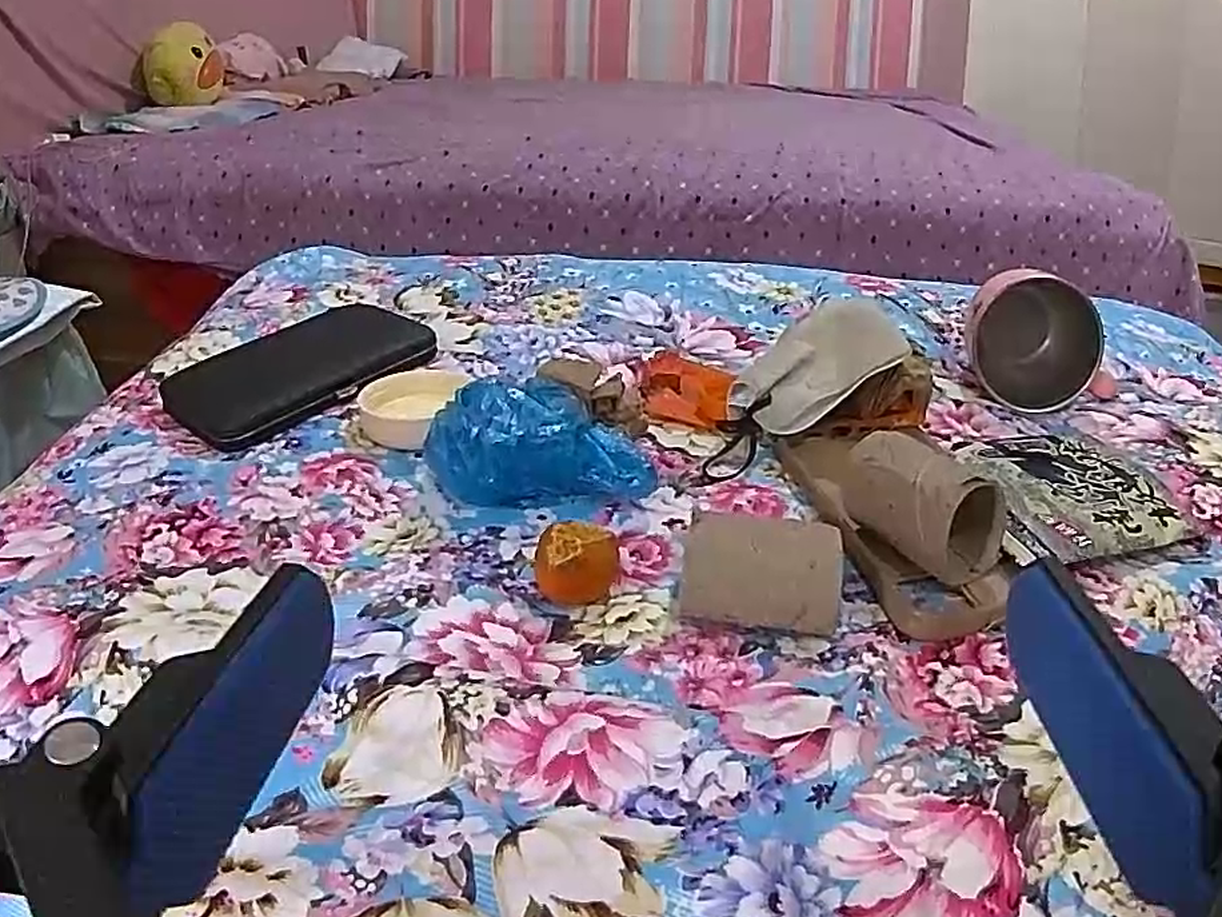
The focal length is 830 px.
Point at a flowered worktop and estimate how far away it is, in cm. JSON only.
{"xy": [610, 852], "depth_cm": 18.6}
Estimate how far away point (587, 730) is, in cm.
21.2
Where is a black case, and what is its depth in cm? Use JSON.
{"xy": [299, 371], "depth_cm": 40.9}
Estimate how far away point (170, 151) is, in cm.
125.3
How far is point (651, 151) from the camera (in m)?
1.239
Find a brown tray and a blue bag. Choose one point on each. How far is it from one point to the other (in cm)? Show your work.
Brown tray: at (897, 574), depth ≈ 29.8 cm
Blue bag: at (530, 447), depth ≈ 32.1 cm
Difference in the image plane ≈ 14.9 cm
Depth difference = 32.1 − 29.8 = 2.3 cm
Total distance = √(difference in the image plane² + depth difference²) = √(14.9² + 2.3²) = 15.1 cm
